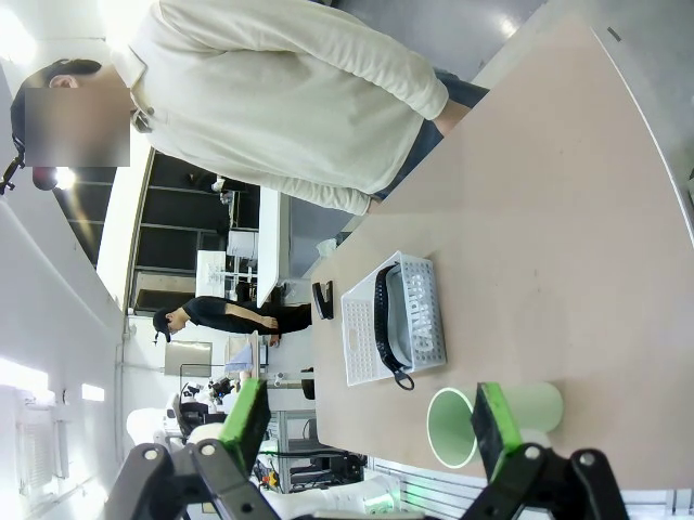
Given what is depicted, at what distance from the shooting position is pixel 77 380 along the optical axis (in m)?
3.155

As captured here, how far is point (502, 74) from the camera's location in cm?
158.7

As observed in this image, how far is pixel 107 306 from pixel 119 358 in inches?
39.20

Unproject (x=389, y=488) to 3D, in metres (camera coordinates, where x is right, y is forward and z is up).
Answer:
(0.124, 1.016, -0.638)

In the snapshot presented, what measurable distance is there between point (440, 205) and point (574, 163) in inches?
11.64

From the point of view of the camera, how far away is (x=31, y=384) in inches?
85.26

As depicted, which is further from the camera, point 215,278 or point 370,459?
point 215,278

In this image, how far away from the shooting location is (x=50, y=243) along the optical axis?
101.46 inches

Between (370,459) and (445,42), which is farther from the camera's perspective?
(445,42)

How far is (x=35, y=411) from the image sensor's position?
2.144 metres

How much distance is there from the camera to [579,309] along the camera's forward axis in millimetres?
408

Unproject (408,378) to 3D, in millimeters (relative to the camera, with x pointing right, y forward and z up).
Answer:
(121, 751, -218)

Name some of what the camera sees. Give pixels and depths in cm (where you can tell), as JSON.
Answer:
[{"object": "cup", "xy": [461, 426], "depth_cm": 42.4}, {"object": "stapler", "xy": [323, 298], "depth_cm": 121.8}, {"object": "basket", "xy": [363, 324]}]

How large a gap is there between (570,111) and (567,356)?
0.311 meters

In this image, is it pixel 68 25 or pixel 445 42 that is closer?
pixel 445 42

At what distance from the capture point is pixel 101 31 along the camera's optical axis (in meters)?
2.975

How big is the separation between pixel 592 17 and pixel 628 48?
8.99 inches

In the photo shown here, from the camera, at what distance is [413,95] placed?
0.645 m
